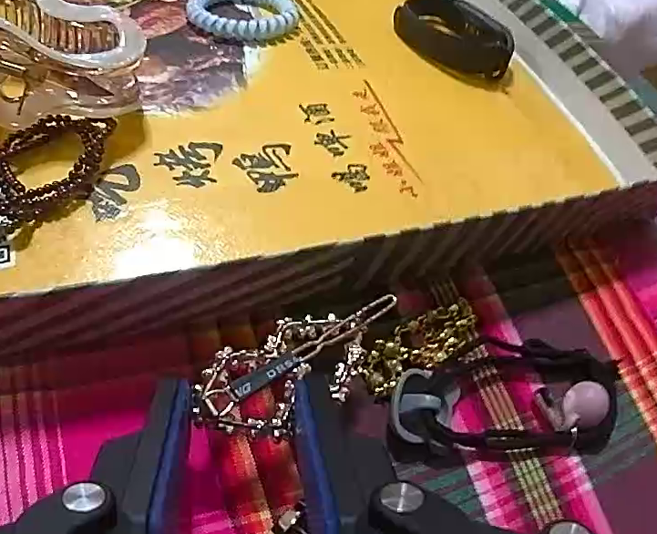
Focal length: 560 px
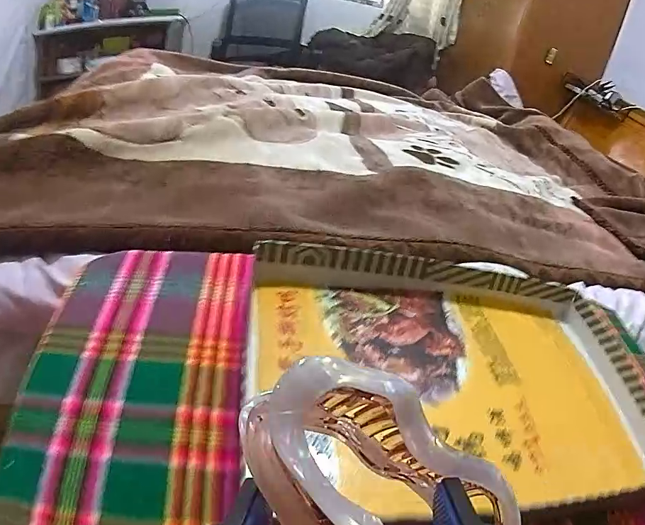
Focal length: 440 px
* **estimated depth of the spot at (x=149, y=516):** 18.0 centimetres
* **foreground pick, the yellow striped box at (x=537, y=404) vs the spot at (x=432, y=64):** the yellow striped box at (x=537, y=404)
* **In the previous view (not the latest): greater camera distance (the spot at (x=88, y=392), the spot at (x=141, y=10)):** the spot at (x=141, y=10)
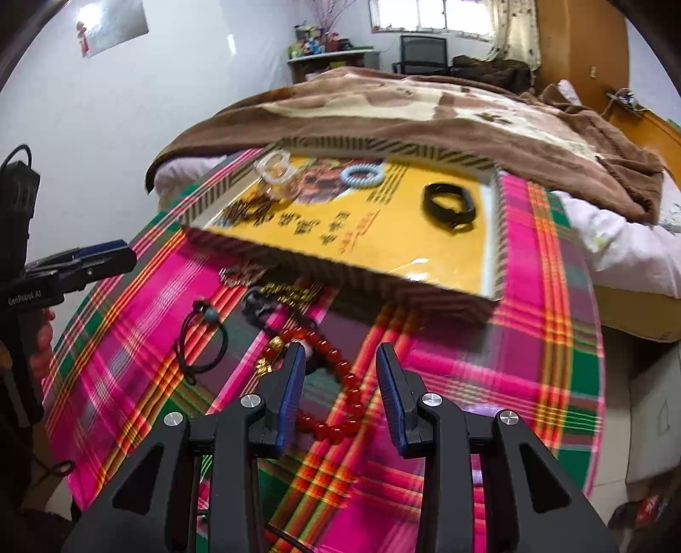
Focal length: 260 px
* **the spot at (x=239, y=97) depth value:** 142.2 centimetres
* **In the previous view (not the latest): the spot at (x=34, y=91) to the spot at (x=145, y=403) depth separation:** 149.8 centimetres
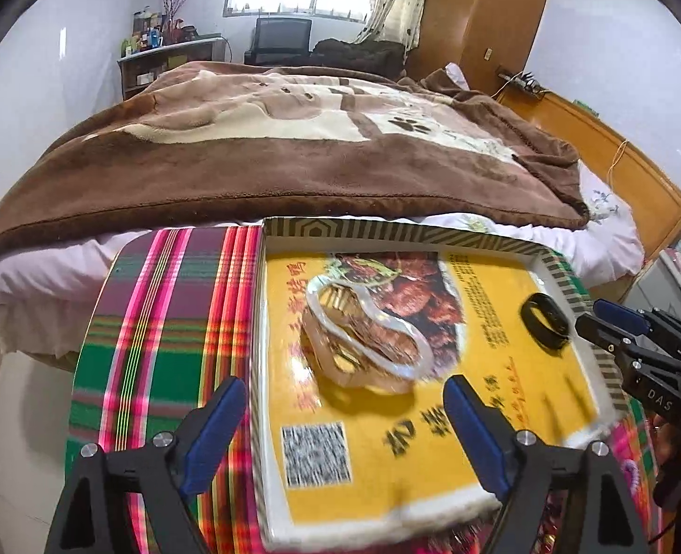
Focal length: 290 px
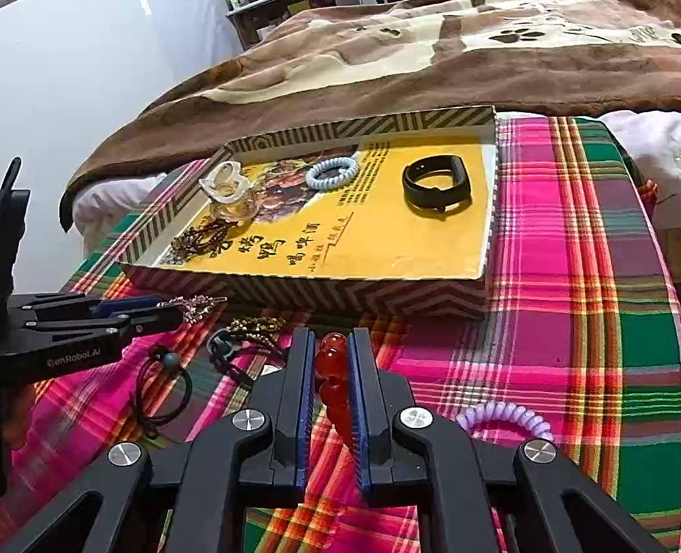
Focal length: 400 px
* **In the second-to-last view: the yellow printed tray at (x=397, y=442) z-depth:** 15.7 centimetres
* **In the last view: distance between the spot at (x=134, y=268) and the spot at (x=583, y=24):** 112.3 centimetres
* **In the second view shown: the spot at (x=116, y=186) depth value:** 53.9 centimetres
